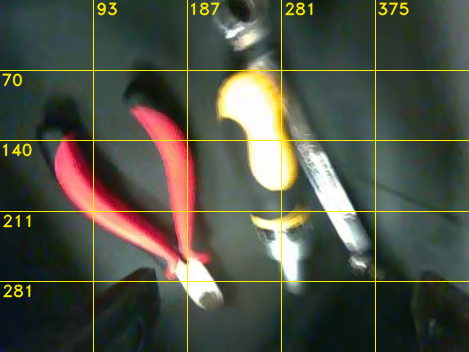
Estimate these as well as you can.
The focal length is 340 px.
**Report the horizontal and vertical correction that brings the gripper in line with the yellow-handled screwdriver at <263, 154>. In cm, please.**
left 1.0, then up 1.6

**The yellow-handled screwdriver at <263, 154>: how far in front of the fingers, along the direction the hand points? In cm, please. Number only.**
5.7

